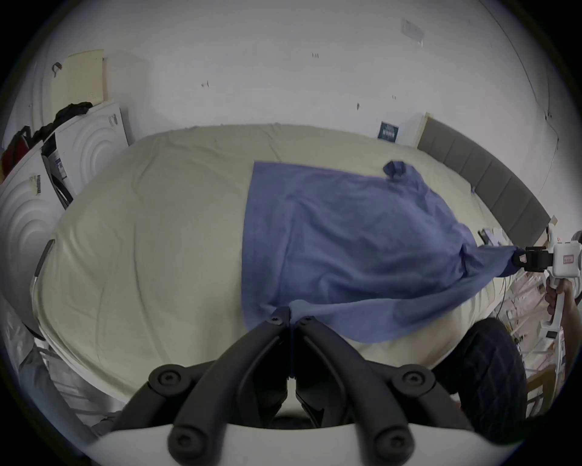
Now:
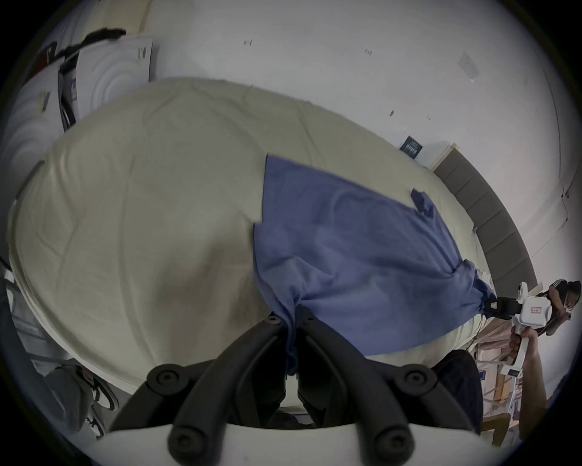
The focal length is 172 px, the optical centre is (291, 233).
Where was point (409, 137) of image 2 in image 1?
[382, 123]
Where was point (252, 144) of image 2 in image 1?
[230, 189]
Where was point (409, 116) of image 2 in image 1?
[376, 103]
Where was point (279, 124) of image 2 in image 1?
[251, 159]
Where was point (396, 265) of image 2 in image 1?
[383, 260]
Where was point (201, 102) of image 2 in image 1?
[178, 157]
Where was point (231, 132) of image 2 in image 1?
[210, 182]
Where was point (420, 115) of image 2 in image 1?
[386, 98]
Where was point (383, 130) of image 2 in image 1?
[356, 124]
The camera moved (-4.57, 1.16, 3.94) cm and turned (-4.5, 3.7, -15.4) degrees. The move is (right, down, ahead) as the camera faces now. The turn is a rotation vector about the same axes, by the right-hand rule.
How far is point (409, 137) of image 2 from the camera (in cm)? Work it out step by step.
Match in image 1: (382, 123)
Lens distortion: too large to triangulate
Depth ≈ 93.2 cm
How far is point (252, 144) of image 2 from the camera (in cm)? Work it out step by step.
Match in image 1: (230, 189)
Lens distortion: too large to triangulate
Depth ≈ 29.3 cm
